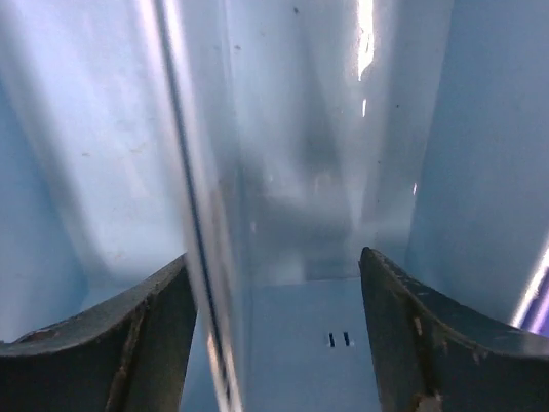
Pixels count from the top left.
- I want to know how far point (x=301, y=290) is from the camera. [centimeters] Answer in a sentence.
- The range from the camera to point (x=301, y=290) is 17.9 cm.
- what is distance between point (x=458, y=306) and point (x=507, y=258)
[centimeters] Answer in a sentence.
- The estimated distance from point (x=507, y=258) to point (x=458, y=306) is 2.1 cm.
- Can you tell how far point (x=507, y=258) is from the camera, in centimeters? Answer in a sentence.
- Measured from the camera, point (x=507, y=258) is 9.9 cm away.
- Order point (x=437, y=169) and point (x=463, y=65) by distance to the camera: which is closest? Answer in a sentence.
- Of point (x=437, y=169) and point (x=463, y=65), the camera is closer to point (x=463, y=65).
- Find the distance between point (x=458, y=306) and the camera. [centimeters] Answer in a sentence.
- Point (x=458, y=306) has a depth from the camera of 9.1 cm.
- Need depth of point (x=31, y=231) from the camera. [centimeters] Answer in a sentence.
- Measured from the camera, point (x=31, y=231) is 14.7 cm away.
